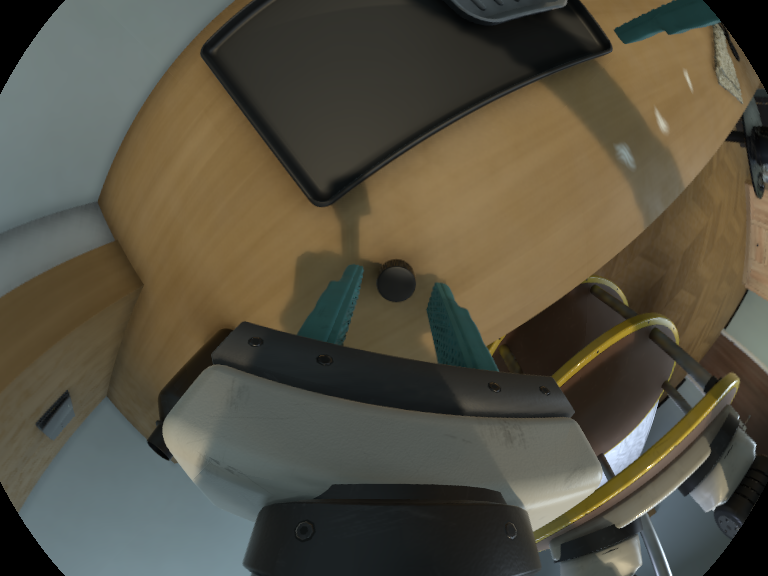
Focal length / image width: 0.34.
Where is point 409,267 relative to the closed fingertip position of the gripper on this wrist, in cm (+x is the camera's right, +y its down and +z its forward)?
(1.1, -1.6, 1.2)

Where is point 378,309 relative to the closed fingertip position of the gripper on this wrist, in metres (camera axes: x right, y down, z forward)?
(-0.013, 0.018, 0.039)

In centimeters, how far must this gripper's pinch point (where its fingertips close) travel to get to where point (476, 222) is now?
8.3

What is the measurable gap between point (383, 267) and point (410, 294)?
0.029m

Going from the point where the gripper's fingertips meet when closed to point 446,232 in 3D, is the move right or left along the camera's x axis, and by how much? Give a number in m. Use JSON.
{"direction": "right", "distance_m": 0.040}

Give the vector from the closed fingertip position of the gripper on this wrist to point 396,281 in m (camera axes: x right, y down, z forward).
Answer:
(0.001, -0.006, 0.008)

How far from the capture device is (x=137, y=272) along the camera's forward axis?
0.727 feet

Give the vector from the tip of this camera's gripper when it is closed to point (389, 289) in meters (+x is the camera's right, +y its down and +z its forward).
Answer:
(-0.004, 0.000, 0.010)

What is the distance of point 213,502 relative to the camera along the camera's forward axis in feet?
0.145

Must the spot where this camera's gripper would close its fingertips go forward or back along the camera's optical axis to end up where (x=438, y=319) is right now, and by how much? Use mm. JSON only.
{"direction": "back", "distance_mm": 33}

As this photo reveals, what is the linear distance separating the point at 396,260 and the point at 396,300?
0.103 ft

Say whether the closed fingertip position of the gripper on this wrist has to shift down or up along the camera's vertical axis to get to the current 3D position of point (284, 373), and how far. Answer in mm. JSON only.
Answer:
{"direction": "down", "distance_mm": 20}

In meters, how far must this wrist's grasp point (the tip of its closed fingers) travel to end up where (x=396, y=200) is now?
0.067

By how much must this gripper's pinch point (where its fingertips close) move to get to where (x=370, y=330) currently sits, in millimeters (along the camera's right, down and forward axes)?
(-21, 38, 47)

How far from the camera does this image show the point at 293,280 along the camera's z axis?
0.217 metres

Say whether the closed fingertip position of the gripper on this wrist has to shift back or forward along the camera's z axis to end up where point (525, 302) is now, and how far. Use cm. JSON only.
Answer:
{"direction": "forward", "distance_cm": 3.1}

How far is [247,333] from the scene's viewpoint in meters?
0.069

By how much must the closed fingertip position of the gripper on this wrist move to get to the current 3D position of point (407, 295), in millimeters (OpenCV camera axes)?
(9, 5, 12)

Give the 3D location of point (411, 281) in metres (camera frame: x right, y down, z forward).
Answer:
(0.021, -0.005, 0.193)

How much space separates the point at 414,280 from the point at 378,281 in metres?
0.027
